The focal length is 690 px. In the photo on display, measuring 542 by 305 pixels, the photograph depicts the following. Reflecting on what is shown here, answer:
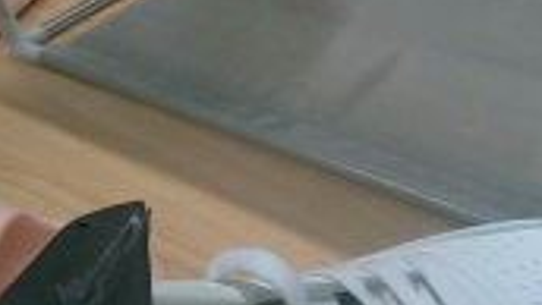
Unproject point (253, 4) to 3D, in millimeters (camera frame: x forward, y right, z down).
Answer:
(496, -11, -104)

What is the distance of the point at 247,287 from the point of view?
178 mm

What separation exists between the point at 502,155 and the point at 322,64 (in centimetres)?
13.2

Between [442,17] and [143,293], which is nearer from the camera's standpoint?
[143,293]

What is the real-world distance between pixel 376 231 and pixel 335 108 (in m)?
0.10

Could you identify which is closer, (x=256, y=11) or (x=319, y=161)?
(x=319, y=161)

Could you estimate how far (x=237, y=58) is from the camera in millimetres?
440

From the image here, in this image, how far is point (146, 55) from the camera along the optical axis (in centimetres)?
45.6

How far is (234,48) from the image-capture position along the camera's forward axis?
17.68 inches

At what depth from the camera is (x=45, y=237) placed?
0.935ft

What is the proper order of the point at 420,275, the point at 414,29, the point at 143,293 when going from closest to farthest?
the point at 143,293 → the point at 420,275 → the point at 414,29

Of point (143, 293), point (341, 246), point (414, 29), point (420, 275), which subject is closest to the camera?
point (143, 293)

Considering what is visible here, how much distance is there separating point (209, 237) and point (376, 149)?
0.10 metres

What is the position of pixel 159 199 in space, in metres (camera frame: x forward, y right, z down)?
(0.347, -0.056, 0.024)

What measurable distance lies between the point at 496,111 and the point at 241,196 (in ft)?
0.48

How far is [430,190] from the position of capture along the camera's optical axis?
32.6 cm

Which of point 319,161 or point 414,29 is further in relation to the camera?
point 414,29

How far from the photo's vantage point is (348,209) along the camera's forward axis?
1.068 ft

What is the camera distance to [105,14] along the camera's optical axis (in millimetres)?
509

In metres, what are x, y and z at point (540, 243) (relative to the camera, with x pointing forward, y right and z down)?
(0.220, 0.089, 0.030)

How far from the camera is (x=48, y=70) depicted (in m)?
0.46

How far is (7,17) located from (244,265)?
355mm

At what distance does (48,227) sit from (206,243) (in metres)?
0.07
